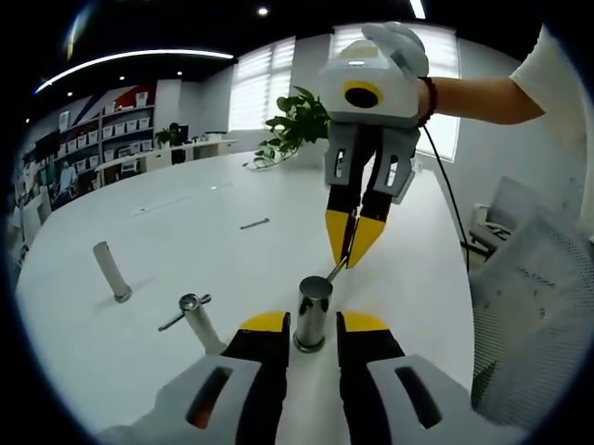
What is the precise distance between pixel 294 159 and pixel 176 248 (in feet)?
2.06

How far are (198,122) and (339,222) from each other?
5.62 m

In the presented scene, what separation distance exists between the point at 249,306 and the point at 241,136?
3.88 m

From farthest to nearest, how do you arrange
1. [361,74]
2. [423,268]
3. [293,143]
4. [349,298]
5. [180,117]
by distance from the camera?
[180,117] → [293,143] → [423,268] → [349,298] → [361,74]

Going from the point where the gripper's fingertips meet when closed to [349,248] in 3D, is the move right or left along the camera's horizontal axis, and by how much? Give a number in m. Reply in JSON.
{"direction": "right", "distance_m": 0.030}

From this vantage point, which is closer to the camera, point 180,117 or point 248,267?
point 248,267

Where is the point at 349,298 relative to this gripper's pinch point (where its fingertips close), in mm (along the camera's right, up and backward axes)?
(35, -14, -69)

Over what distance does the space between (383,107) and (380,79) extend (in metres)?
0.02

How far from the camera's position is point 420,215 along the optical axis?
419 millimetres

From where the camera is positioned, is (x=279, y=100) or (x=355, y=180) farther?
(x=279, y=100)

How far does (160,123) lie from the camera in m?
3.22

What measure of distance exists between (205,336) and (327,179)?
151mm

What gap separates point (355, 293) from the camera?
0.627 feet

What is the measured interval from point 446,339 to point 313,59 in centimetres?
319.3

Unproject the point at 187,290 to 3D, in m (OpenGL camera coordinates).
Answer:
(-0.126, -0.067, -0.165)

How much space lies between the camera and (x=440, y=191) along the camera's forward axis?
2.384 feet

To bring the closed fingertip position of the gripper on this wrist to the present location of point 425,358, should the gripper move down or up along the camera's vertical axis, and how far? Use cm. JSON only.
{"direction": "down", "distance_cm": 5.4}

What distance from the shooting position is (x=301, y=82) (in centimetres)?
232.2

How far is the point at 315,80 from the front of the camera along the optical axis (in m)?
2.21

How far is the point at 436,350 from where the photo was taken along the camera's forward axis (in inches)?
4.77

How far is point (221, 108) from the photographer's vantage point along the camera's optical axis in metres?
3.51

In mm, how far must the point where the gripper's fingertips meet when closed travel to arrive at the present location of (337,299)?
71

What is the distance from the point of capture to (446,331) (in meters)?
0.14

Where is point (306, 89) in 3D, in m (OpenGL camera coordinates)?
(-0.059, 1.959, -2.323)

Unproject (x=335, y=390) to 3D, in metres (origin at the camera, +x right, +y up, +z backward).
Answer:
(0.017, -0.114, -0.099)

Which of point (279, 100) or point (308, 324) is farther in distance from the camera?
point (279, 100)

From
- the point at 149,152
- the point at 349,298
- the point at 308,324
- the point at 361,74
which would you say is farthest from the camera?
the point at 149,152
